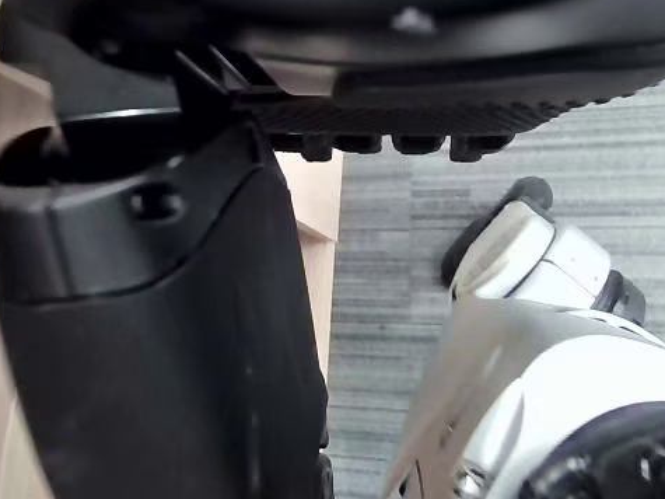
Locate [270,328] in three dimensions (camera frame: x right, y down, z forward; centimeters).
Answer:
(-1.0, 1.2, 6.7)

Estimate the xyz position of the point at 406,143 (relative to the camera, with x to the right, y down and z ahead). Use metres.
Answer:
(0.017, -0.024, 0.096)

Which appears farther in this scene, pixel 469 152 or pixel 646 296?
pixel 646 296

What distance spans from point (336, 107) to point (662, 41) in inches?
1.73

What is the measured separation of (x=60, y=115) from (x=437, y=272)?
625 millimetres

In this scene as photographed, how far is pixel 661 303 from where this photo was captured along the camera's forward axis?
0.552m

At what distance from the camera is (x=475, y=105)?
0.213 ft

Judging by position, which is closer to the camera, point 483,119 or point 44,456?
point 44,456

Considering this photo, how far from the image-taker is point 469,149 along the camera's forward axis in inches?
3.75

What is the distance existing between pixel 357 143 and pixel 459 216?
0.586m

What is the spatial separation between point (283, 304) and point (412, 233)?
61.5 cm

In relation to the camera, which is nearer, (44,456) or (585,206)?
(44,456)

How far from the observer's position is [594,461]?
0.088 m

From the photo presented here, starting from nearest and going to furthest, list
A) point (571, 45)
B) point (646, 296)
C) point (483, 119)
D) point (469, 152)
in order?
point (571, 45) → point (483, 119) → point (469, 152) → point (646, 296)

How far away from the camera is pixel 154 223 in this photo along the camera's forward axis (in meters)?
0.048

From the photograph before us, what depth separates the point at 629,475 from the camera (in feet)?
0.273

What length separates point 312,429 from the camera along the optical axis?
0.079m

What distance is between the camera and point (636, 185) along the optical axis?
58.3cm

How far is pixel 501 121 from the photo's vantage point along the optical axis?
2.86 inches

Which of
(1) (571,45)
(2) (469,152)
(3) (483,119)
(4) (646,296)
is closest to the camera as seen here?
(1) (571,45)

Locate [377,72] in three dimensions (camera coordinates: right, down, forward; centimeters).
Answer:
(0.6, -2.3, 5.5)
